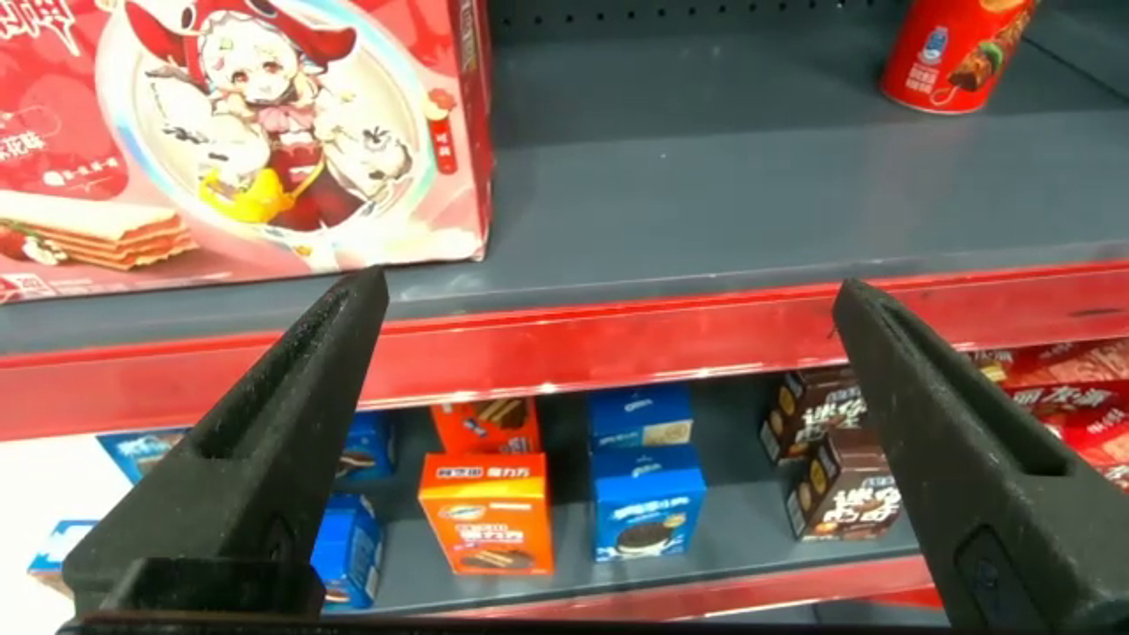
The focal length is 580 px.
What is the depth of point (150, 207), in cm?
23.4
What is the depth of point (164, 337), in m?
0.253
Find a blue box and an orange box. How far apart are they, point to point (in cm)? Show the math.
Blue box: pixel (648, 503), depth ≈ 50.5 cm
Orange box: pixel (485, 512), depth ≈ 47.9 cm
Difference across the image ≈ 13.8 cm
Depth difference = 50.5 - 47.9 = 2.6 cm
Straight-line distance = √(difference across the image² + depth difference²) = √(13.8² + 2.6²) = 14.0 cm
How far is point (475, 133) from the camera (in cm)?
24.9
